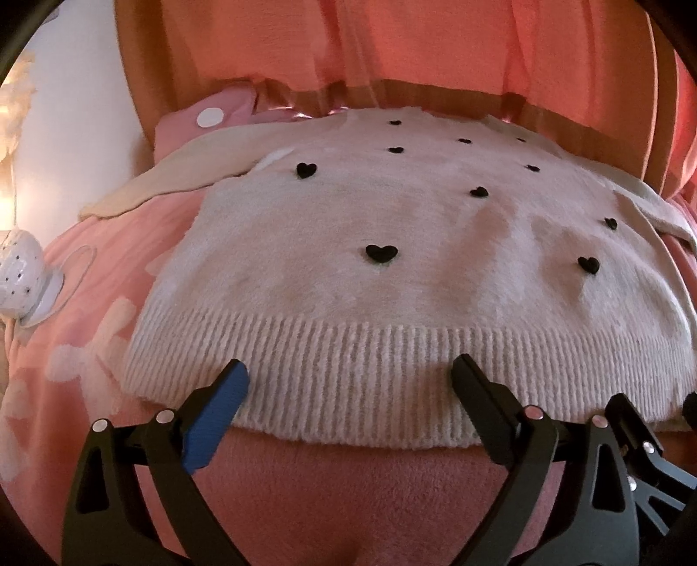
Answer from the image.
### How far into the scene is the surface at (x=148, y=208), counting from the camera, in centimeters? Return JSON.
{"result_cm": 28.9}

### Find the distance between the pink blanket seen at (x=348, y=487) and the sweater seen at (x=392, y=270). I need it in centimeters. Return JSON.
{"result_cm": 11.2}

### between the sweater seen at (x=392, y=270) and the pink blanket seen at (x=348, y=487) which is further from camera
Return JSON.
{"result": "sweater"}

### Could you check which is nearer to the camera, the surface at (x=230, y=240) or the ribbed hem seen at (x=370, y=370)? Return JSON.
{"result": "ribbed hem seen at (x=370, y=370)"}

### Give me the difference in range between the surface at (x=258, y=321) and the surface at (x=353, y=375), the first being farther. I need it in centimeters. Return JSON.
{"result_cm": 2.1}

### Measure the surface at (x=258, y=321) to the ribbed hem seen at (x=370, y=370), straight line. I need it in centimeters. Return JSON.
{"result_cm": 6.2}

